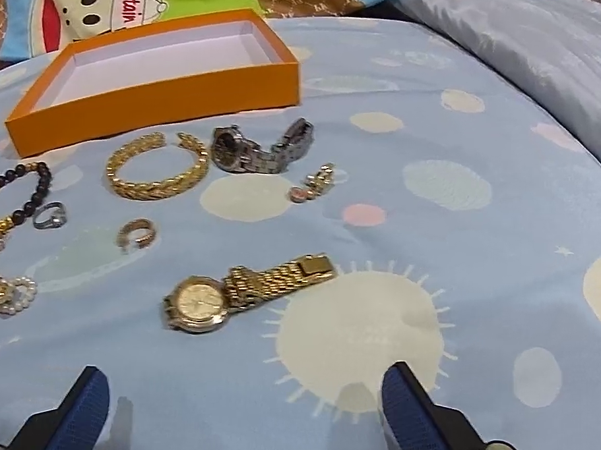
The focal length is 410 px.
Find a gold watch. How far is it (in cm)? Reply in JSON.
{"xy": [198, 306], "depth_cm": 15.3}
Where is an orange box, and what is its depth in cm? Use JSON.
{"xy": [132, 70], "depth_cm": 35.1}
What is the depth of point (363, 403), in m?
0.125
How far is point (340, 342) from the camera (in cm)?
14.1
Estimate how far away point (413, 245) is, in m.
0.168
